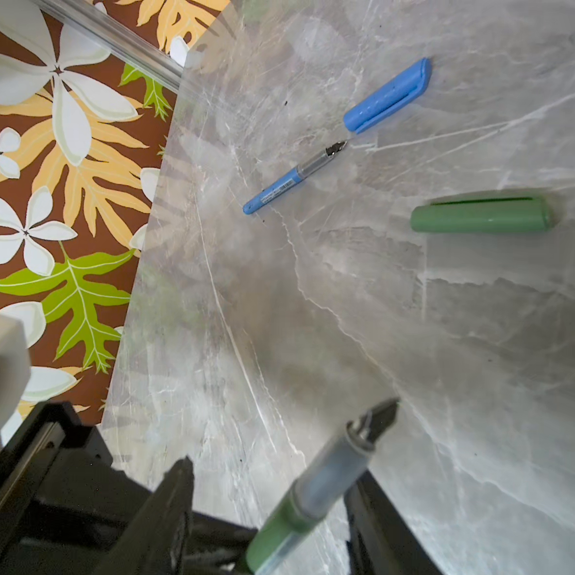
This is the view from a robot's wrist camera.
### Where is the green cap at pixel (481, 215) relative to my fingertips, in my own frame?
100 mm to the right, 49 mm up, 87 mm forward

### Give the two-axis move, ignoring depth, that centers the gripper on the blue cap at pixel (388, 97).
78 mm to the right, 98 mm up

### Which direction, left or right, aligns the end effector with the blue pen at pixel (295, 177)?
right

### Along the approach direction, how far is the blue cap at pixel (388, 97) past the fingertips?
175 mm

